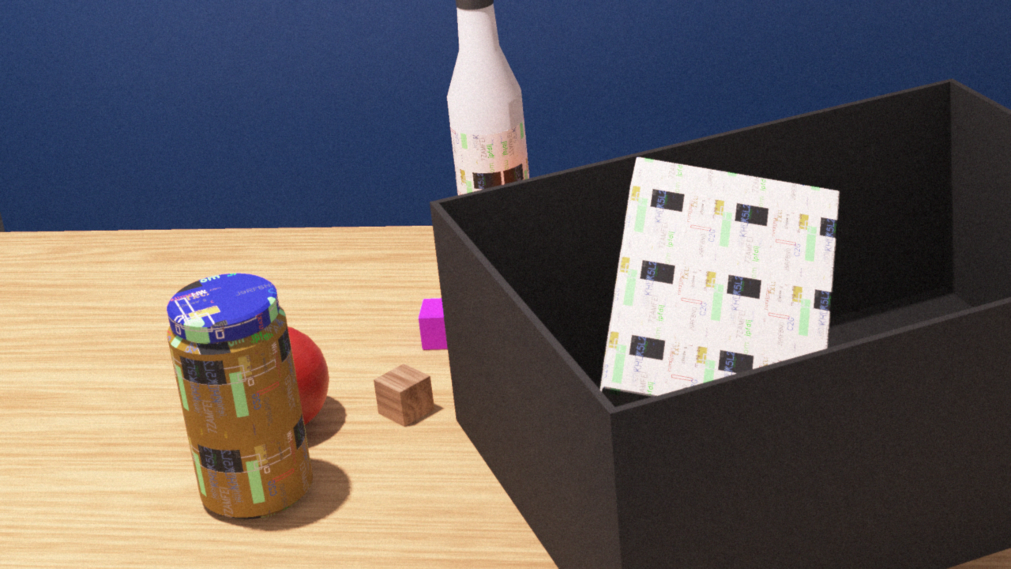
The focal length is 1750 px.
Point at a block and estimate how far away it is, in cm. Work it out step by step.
Position in the image: (404, 394)
Edge pixels: (377, 409), (431, 380)
Span in pixels = √((431 - 377)² + (409 - 380)²) = 61 px
Physical span ≈ 4.4 cm
Distance = focal length × physical span / span in pixels = 1750 × 4.4 / 61 = 126.2 cm
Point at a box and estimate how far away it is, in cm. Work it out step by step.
Position in the image: (716, 278)
Edge pixels: (616, 280), (829, 312)
Span in pixels = √((829 - 616)² + (312 - 280)²) = 215 px
Physical span ≈ 12.8 cm
Distance = focal length × physical span / span in pixels = 1750 × 12.8 / 215 = 104.2 cm
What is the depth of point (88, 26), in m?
1.74
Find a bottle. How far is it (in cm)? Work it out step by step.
Position in the image: (485, 105)
Edge pixels: (447, 98), (521, 90)
Span in pixels = √((521 - 447)² + (98 - 90)²) = 74 px
Physical span ≈ 5.9 cm
Distance = focal length × physical span / span in pixels = 1750 × 5.9 / 74 = 139.5 cm
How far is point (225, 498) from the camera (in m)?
1.14
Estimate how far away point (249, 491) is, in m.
1.13
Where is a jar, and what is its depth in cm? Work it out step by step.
Position in the image: (239, 395)
Edge pixels: (217, 275), (259, 518)
Span in pixels = √((259 - 217)² + (518 - 275)²) = 247 px
Physical span ≈ 16.0 cm
Distance = focal length × physical span / span in pixels = 1750 × 16.0 / 247 = 113.4 cm
